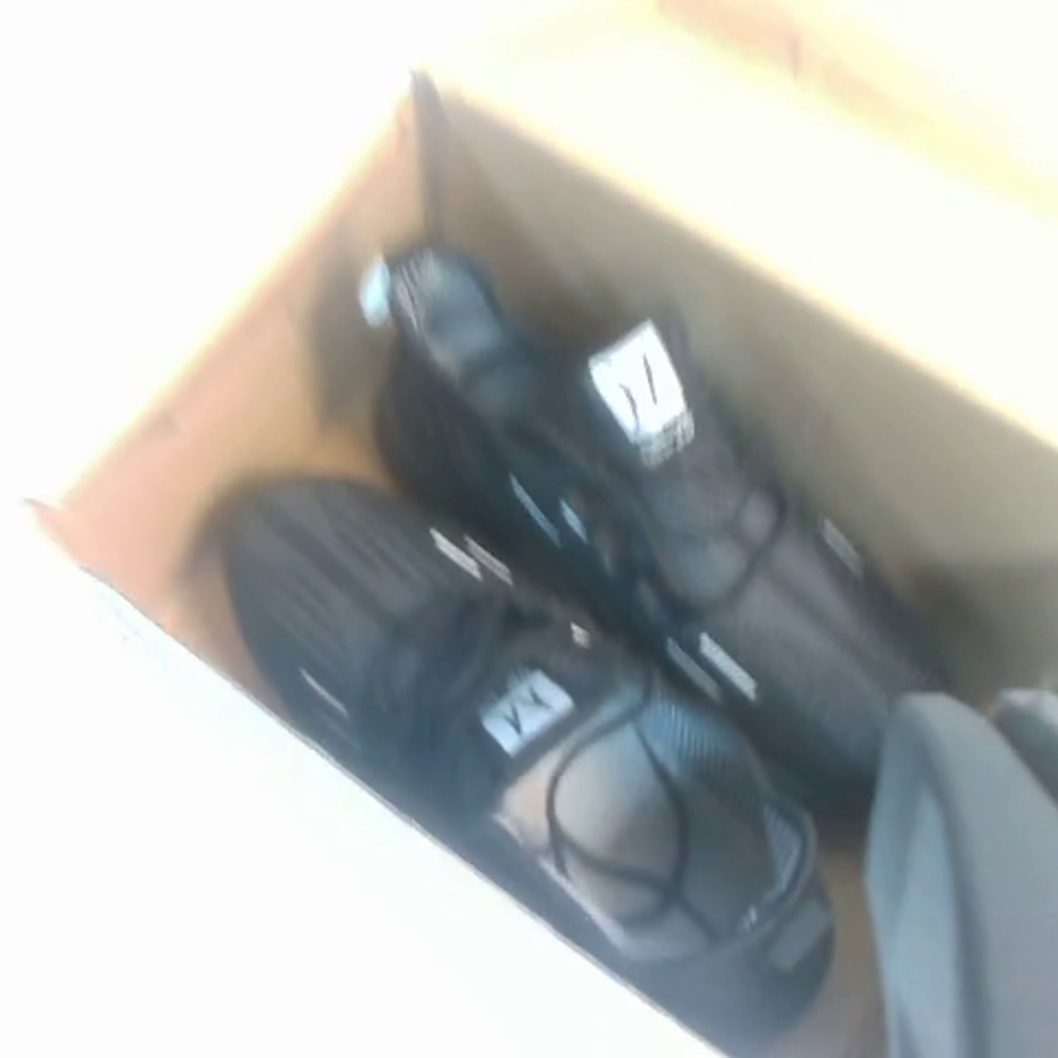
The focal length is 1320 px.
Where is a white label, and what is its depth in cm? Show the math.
Pixel: (534, 699)
Endpoints: (492, 734), (553, 684)
Size in pixels = √((553 - 492)² + (734 - 684)²) = 79 px
True size ≈ 2.5 cm
Distance = focal length × true size / size in pixels = 1320 × 2.5 / 79 = 41.8 cm
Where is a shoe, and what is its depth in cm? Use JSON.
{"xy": [538, 748], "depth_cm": 41.0}
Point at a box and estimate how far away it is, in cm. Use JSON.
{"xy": [946, 358], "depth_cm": 43.4}
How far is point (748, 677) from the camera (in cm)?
46.3
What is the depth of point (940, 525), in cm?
47.7
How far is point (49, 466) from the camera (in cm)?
43.9
